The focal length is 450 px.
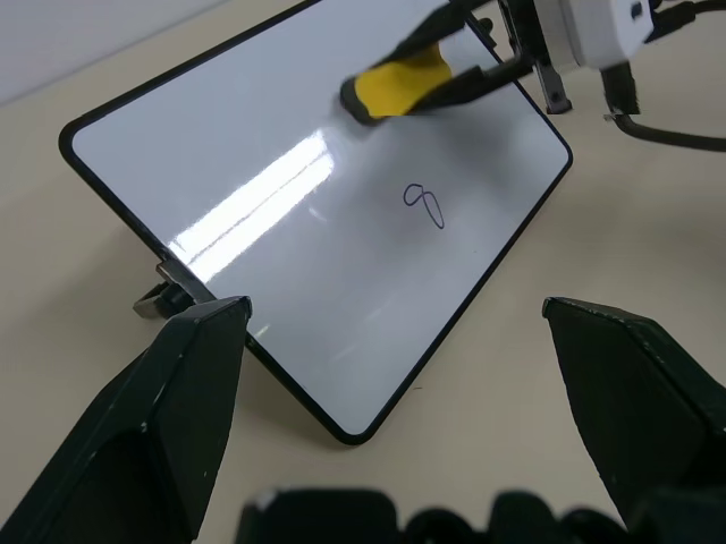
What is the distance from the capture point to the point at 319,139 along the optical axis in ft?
0.771

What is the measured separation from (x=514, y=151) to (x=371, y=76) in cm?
13.2

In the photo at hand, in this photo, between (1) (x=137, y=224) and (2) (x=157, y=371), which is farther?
(1) (x=137, y=224)

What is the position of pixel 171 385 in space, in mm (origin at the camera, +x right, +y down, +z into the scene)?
(-27, 16, 63)

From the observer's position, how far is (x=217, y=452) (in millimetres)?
79

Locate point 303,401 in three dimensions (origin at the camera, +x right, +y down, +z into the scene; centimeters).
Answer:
(-2.7, 5.7, 20.1)

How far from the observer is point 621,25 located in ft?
0.537

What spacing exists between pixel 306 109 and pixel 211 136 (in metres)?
0.055

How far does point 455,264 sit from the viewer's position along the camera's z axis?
269mm

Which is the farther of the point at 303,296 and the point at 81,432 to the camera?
the point at 303,296

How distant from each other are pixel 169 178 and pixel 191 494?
0.522ft

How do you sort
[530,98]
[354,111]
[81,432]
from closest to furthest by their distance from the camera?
[81,432] → [354,111] → [530,98]

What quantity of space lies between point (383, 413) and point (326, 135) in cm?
14.8

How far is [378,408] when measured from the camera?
0.722ft

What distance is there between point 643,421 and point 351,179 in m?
0.193

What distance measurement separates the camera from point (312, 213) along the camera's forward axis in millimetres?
225

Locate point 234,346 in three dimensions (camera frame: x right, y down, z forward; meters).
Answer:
(-0.027, 0.015, 0.092)

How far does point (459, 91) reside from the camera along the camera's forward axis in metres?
0.253

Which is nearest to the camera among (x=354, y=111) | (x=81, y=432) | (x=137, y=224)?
(x=81, y=432)

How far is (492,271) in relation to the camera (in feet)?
0.927

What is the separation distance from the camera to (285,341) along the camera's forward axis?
20.4 cm

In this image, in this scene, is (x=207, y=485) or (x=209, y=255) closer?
(x=207, y=485)

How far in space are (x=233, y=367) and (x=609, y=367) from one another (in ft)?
0.234
